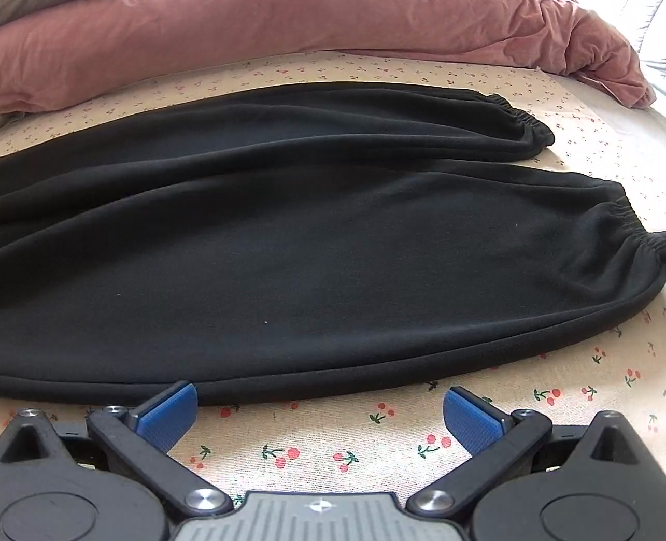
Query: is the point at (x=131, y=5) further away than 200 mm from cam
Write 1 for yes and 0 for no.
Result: 1
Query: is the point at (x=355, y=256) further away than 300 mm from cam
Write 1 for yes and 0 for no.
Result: 0
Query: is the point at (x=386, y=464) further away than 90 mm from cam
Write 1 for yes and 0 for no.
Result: 1
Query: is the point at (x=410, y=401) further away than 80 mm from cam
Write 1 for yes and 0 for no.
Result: 1
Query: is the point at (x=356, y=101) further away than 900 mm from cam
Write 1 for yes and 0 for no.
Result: 0
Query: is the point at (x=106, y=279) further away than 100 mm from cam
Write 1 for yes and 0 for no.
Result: 1
